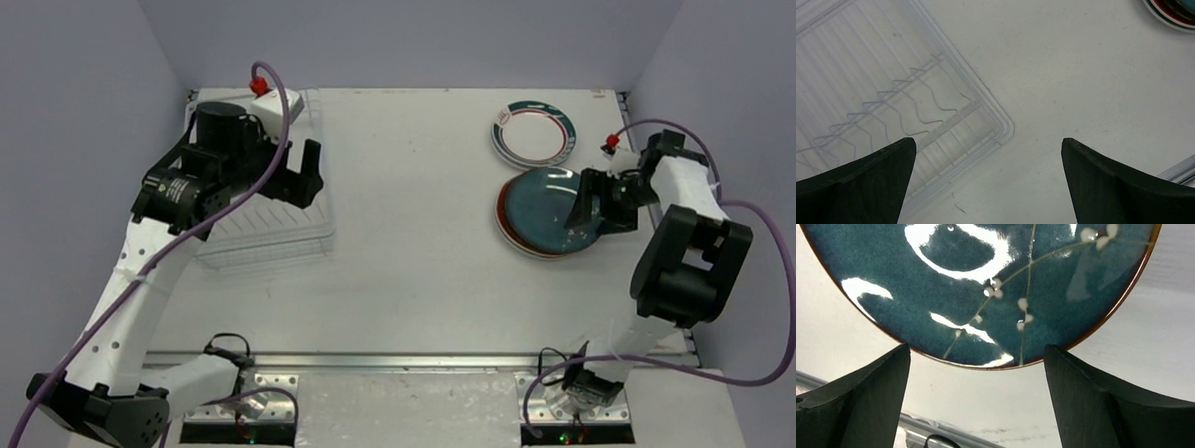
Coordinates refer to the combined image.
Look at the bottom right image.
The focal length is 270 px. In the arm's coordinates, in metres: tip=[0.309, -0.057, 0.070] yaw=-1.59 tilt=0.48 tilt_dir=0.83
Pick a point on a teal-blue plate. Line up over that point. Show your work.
Teal-blue plate: at (976, 238)
Where the gripper would land: (995, 319)
Error right in the picture ~ -0.020 m
Error up in the picture ~ 0.047 m
Picture right, in the arm's axes = (cos(yaw), sin(yaw)) = (cos(-1.59), sin(-1.59)) = (-0.019, -1.000)
Picture up, in the arm's axes = (-sin(yaw), cos(yaw)) = (1.000, -0.019)
Move = error right * picture right + error up * picture up = -0.020 * (-0.019, -1.000) + 0.047 * (1.000, -0.019) = (0.047, 0.019) m
Target = tip + move = (0.309, -0.057) + (0.047, 0.019) = (0.356, -0.038) m
Distance to move = sqrt(0.047**2 + 0.019**2) = 0.051 m
Lined up to begin with (within 0.02 m)? 0.051 >= 0.02, so no
